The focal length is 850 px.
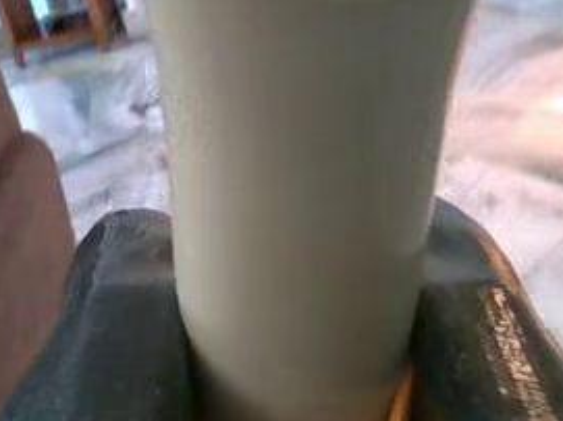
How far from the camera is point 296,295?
0.210ft

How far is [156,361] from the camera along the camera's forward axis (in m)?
0.066

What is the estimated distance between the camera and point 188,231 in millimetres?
65

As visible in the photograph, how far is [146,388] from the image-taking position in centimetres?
6.3

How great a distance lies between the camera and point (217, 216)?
63 millimetres

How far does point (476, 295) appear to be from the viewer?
7.2 cm
